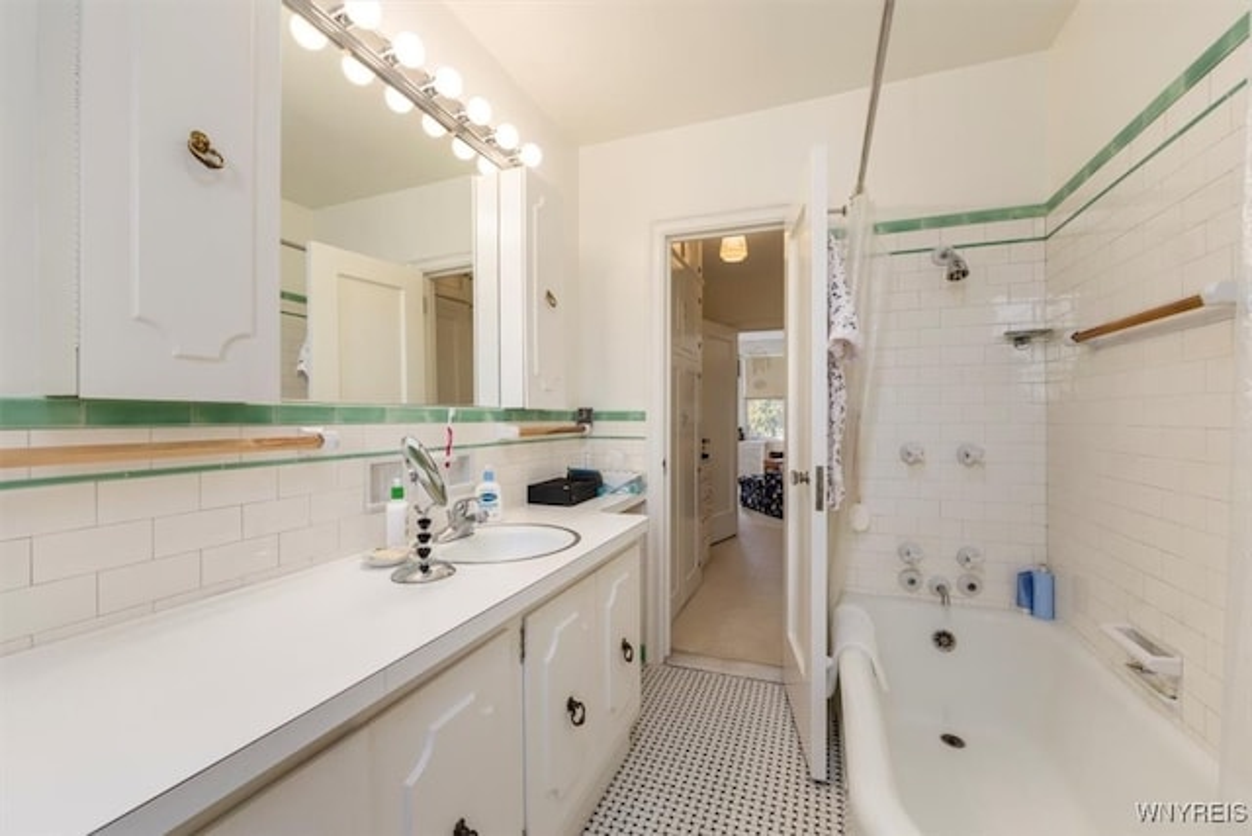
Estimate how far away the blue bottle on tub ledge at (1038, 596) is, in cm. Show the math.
Edge pixels: (1039, 566), (1039, 619)
Real size ≈ 18.6 cm
Apparent size = 619 − 566 = 53 px
Focal length ≈ 490 px
Distance = focal length × real size ÷ apparent size = 490 × 18.6 ÷ 53 = 172.0 cm
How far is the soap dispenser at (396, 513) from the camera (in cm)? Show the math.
Edge pixels: (396, 479), (396, 548)
Real size ≈ 17.2 cm
Apparent size = 548 − 479 = 69 px
Distance = focal length × real size ÷ apparent size = 490 × 17.2 ÷ 69 = 122.1 cm
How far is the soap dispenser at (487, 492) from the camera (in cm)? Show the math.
Edge pixels: (486, 467), (492, 521)
Real size ≈ 16.8 cm
Apparent size = √((492 − 486)² + (521 − 467)²) = 54 px
Distance = focal length × real size ÷ apparent size = 490 × 16.8 ÷ 54 = 152.4 cm
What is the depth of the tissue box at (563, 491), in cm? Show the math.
Edge pixels: (526, 491), (598, 491)
Real size ≈ 27.7 cm
Apparent size = 598 − 526 = 72 px
Distance = focal length × real size ÷ apparent size = 490 × 27.7 ÷ 72 = 188.5 cm
